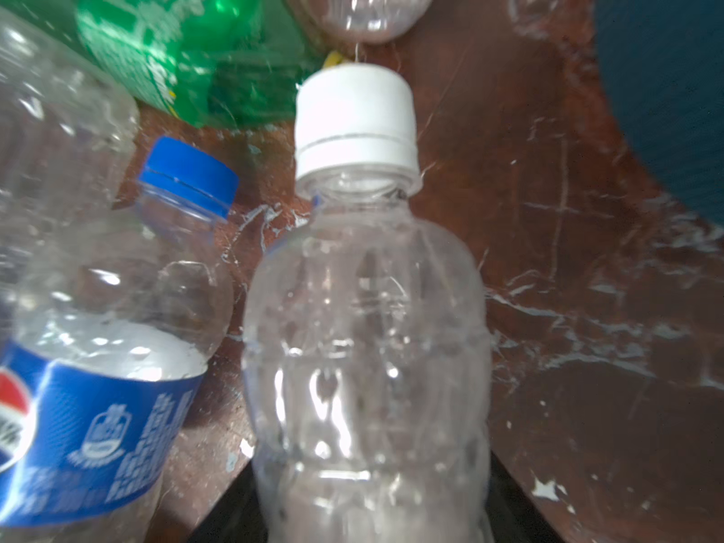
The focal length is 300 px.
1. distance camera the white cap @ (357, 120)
roughly 70 millimeters
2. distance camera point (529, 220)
roughly 145 millimeters
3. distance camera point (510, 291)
roughly 144 millimeters
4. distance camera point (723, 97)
roughly 107 millimeters
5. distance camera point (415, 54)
roughly 148 millimeters
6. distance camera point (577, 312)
roughly 143 millimeters
